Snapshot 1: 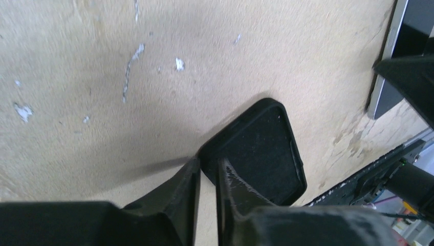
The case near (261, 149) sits 7in from the camera.
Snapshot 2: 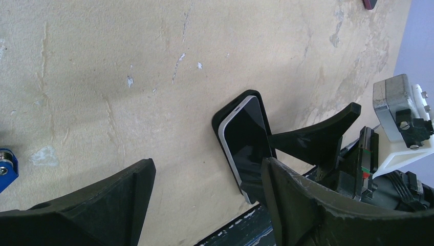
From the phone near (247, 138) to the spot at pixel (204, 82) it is 4in.
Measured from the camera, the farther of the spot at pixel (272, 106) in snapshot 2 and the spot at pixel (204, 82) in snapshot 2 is the spot at pixel (272, 106) in snapshot 2.
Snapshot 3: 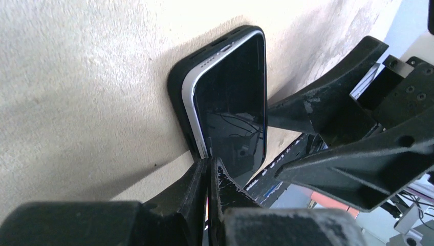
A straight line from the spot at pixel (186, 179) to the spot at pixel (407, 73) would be 7in long.
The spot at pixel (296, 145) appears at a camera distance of 14in.
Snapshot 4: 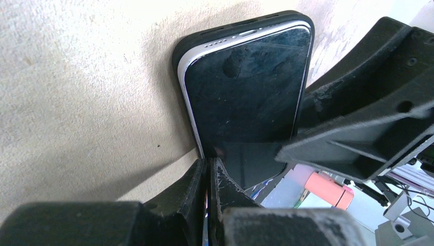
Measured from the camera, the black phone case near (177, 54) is 4in away.
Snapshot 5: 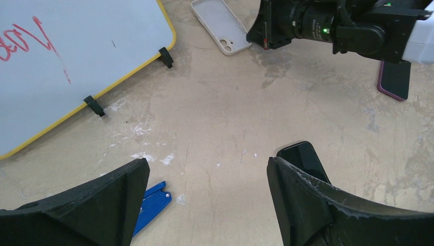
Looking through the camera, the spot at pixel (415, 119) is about 19in away.
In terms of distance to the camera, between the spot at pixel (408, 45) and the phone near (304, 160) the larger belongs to the phone near (304, 160).
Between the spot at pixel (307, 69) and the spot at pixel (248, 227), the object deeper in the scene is the spot at pixel (307, 69).
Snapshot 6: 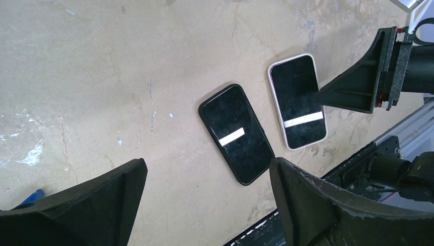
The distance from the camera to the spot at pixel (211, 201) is 13in.
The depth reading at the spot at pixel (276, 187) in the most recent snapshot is 5in.
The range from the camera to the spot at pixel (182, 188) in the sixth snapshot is 12in.
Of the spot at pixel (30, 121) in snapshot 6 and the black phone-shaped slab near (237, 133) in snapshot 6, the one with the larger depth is the black phone-shaped slab near (237, 133) in snapshot 6.
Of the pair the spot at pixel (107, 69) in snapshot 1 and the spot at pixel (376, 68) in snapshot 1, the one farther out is the spot at pixel (376, 68) in snapshot 1.
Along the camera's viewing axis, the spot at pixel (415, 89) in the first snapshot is 7in out.
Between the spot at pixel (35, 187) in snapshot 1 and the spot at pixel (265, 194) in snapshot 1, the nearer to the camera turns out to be the spot at pixel (35, 187) in snapshot 1.
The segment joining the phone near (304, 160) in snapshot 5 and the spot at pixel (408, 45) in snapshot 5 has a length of 9in.
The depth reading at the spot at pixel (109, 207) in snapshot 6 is 4in.
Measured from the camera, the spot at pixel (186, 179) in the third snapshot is 4in away.
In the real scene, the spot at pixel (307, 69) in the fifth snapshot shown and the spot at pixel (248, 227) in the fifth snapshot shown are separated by 14in, point to point.
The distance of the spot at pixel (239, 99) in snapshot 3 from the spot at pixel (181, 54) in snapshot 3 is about 2in.
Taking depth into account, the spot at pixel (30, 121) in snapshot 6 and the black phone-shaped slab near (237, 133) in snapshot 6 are 10in apart.
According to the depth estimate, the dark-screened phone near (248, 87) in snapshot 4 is 5in from the camera.
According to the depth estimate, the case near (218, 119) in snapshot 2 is 10in from the camera.
